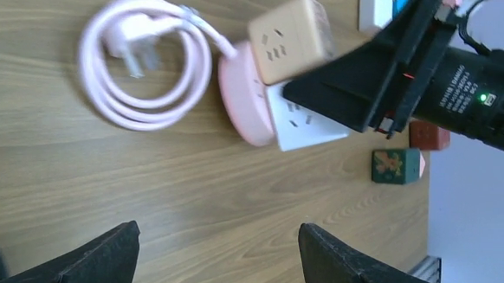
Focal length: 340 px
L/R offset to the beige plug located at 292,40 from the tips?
5.5 centimeters to the right
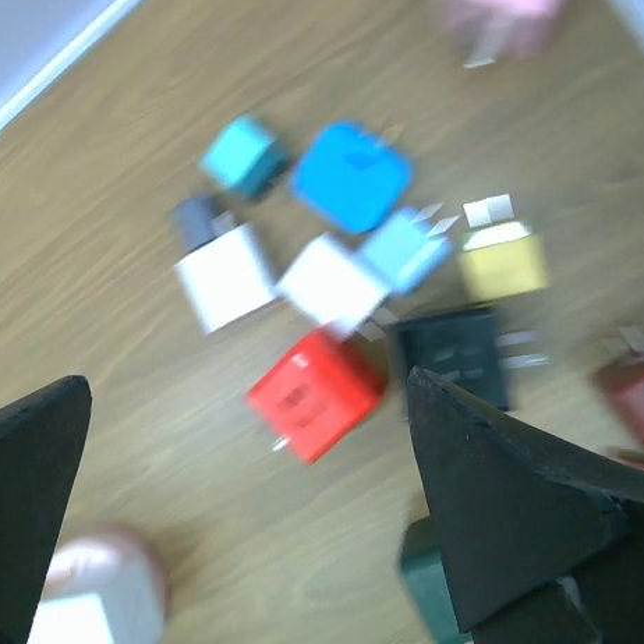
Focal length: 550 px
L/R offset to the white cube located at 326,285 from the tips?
4.5 centimeters to the right
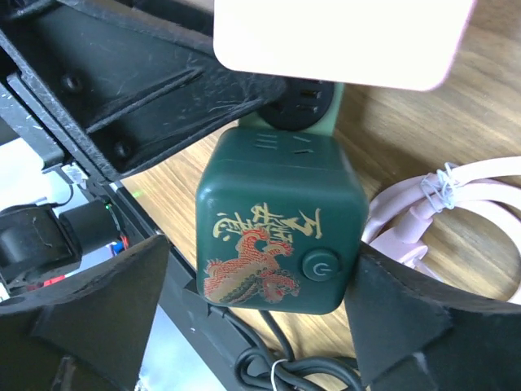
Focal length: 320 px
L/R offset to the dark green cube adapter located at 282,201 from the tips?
1.2 centimeters to the right
